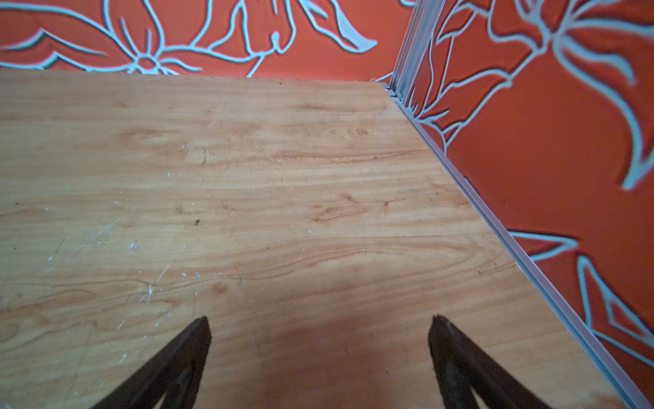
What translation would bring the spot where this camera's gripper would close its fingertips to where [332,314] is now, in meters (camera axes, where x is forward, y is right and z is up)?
(0.072, 0.011, -0.028)

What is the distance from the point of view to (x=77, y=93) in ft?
0.981

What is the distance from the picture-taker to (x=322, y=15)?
38.0 centimetres

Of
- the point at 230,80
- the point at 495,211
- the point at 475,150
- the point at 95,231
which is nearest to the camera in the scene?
the point at 95,231

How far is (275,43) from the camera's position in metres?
0.393

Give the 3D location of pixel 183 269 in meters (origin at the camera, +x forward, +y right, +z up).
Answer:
(0.173, -0.103, -0.050)

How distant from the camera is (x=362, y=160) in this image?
0.928ft

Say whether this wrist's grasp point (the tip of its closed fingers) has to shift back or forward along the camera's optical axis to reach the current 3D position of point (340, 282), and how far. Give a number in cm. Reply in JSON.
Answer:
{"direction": "forward", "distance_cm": 8.7}

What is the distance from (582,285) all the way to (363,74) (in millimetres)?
430

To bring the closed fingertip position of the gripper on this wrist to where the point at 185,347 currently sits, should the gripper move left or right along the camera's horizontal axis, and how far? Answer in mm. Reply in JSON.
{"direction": "left", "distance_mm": 45}

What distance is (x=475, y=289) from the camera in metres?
0.192

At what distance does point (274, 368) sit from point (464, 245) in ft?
0.632

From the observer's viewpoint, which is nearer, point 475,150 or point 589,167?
point 589,167

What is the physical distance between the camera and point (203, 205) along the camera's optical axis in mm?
212

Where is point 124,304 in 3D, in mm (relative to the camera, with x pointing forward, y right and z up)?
(153, -130, -67)

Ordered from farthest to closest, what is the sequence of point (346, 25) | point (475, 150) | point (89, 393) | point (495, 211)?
point (346, 25), point (475, 150), point (495, 211), point (89, 393)

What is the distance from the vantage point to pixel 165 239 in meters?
0.187

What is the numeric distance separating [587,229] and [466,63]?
9.94 inches

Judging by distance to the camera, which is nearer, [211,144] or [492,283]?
[492,283]

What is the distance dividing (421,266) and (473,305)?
0.147 feet

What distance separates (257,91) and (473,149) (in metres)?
0.341

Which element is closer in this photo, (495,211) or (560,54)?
(560,54)

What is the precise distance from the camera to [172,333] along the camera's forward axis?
14.7 centimetres

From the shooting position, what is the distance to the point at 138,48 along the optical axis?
0.359 meters

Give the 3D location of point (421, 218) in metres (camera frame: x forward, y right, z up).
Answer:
(0.234, 0.105, -0.020)

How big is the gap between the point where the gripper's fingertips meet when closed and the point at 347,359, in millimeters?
76

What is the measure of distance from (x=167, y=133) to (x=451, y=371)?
0.323 meters
